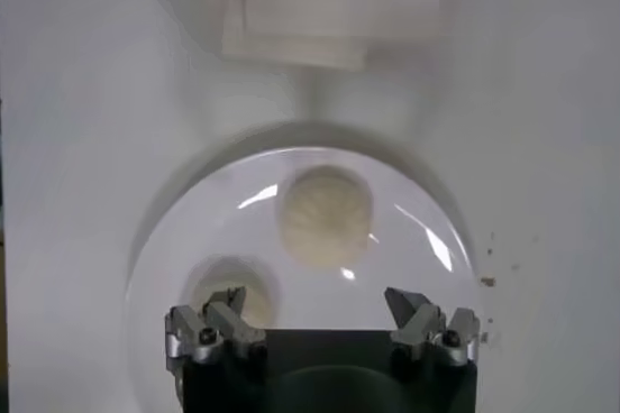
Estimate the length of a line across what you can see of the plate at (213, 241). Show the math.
Real span ≈ 28.3 cm
Opposite edges: (125, 309), (444, 214)
Span in pixels = sqrt((444 - 125)^2 + (309 - 214)^2) = 333 px
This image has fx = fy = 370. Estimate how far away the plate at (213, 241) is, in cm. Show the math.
Distance from the camera = focal length * real span / span in pixels = 370 * 28.3 / 333 = 31.4 cm
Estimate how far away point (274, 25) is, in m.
0.32
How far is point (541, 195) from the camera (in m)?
0.35
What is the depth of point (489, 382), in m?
0.36
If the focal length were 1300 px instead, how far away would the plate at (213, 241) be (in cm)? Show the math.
Distance from the camera = focal length * real span / span in pixels = 1300 * 28.3 / 333 = 110.5 cm
